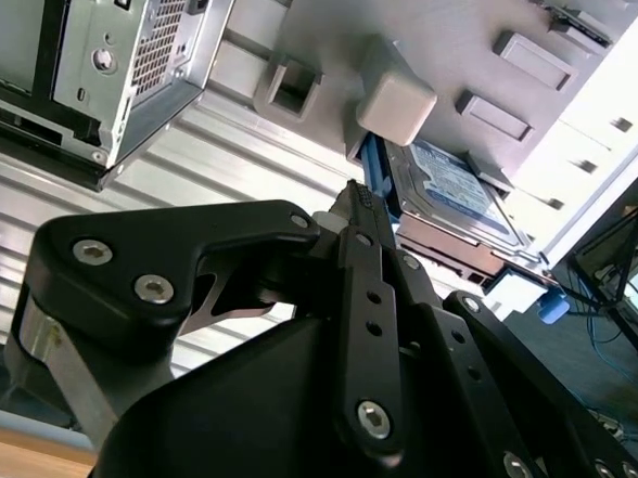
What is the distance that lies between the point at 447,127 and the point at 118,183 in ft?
0.925

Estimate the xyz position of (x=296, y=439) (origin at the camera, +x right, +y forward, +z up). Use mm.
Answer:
(-3, 64, -30)

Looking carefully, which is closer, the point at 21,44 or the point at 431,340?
the point at 431,340

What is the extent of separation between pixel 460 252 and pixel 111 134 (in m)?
0.171

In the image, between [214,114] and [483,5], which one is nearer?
[483,5]

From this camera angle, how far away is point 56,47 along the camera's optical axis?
16.1 centimetres

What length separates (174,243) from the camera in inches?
3.40

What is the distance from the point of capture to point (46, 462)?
81.0 cm

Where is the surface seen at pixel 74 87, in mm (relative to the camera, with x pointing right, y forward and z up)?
(-95, 168, 59)

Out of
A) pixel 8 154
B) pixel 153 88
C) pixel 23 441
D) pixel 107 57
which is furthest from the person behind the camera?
pixel 23 441

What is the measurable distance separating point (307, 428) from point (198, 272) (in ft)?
0.134

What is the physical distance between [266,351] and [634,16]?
35.4 cm

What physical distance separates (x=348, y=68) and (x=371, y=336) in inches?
10.81

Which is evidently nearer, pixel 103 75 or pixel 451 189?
pixel 103 75

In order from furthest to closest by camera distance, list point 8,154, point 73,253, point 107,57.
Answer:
point 8,154 → point 107,57 → point 73,253

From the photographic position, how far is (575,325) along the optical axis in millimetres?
1504

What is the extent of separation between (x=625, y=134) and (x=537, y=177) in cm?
7.2

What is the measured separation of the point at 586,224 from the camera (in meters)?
0.381

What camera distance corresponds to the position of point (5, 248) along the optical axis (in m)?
0.418

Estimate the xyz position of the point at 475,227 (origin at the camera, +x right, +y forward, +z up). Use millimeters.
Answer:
(85, 229, 6)

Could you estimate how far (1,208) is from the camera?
39.6 centimetres

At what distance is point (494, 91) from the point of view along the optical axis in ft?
1.035

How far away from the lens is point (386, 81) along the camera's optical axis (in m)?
0.185
